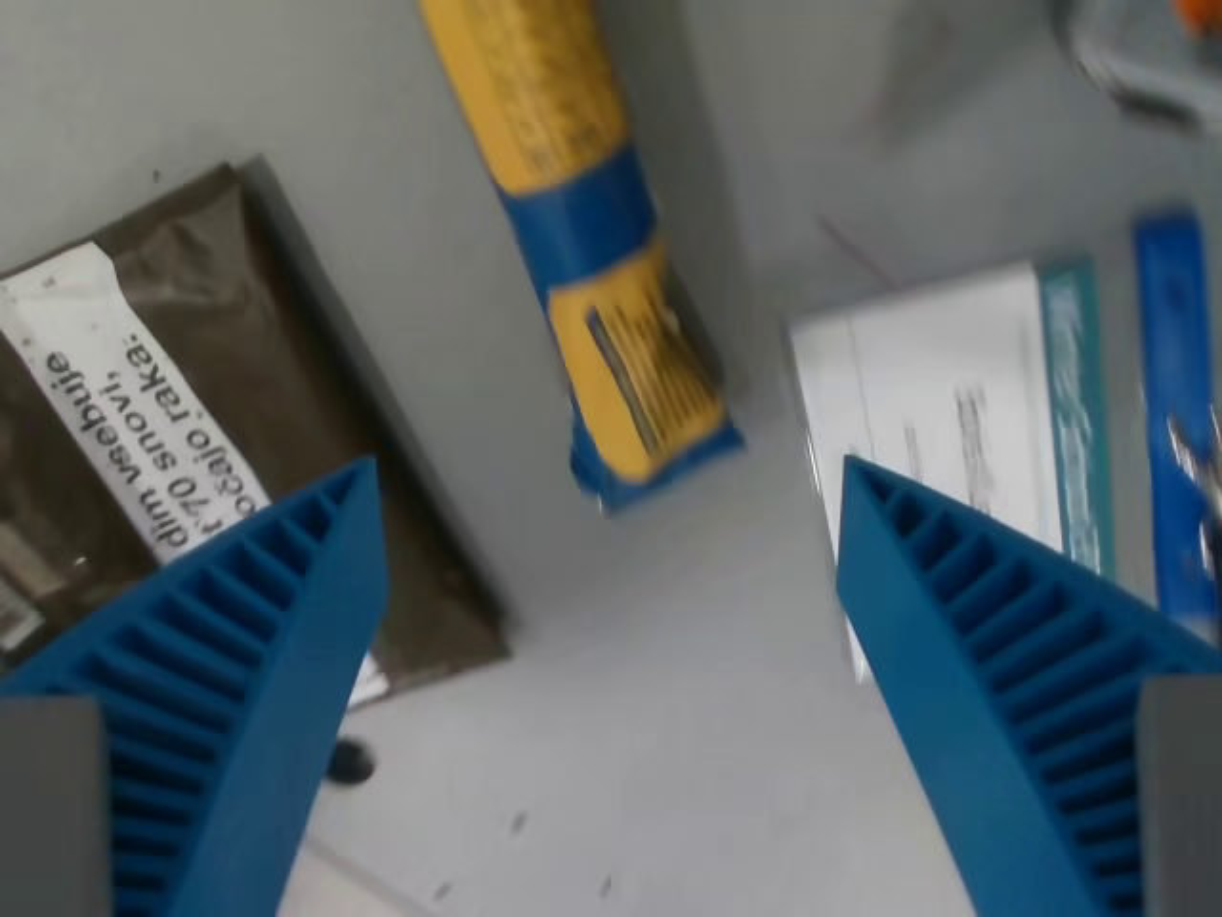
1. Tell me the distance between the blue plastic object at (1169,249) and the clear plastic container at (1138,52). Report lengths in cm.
approx. 5.0 centimeters
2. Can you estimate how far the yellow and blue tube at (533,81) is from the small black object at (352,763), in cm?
approx. 20.7 centimeters
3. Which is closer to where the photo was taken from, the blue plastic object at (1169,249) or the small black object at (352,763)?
the blue plastic object
